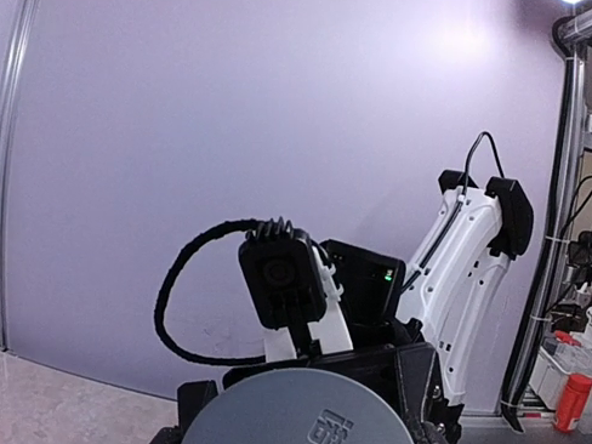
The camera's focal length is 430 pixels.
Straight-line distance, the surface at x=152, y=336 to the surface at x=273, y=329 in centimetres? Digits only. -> 57.4
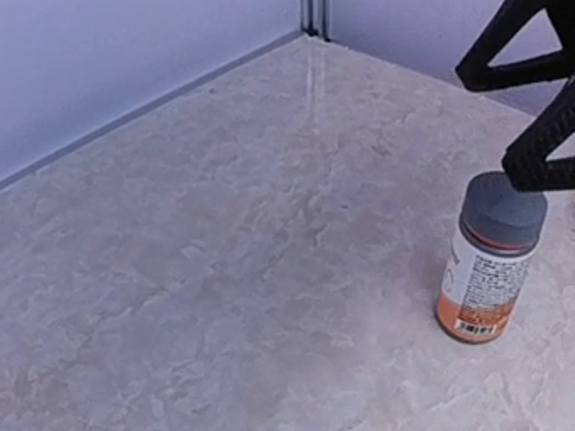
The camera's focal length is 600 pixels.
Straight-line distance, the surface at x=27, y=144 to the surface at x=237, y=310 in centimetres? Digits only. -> 31.3
